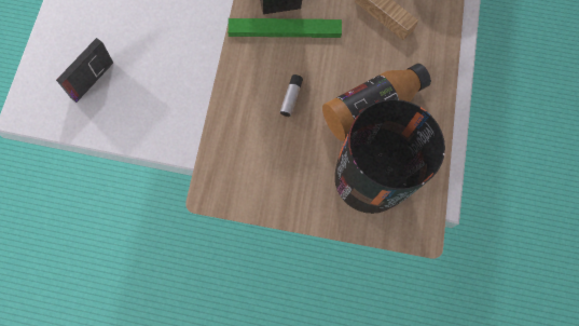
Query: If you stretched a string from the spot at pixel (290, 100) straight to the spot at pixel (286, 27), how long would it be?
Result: 10.1 centimetres.
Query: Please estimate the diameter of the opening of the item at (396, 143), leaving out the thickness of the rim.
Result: 8.6 centimetres.
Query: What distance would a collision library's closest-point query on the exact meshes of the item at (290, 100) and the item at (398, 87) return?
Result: 3.4 centimetres.
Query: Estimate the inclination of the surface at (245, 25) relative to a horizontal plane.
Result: 0 deg.
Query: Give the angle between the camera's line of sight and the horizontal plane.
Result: 72 deg.
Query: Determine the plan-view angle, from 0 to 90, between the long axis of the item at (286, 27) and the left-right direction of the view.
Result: 0 deg.
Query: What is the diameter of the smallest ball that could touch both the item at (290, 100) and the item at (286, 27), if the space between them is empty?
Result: 5.7 centimetres.
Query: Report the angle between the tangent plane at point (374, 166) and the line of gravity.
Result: 90 deg.
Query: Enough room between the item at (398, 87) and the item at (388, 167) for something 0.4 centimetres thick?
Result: Yes.
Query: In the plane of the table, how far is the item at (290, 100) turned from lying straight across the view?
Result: 73 deg.
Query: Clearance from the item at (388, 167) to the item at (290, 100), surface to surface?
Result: 7.5 centimetres.
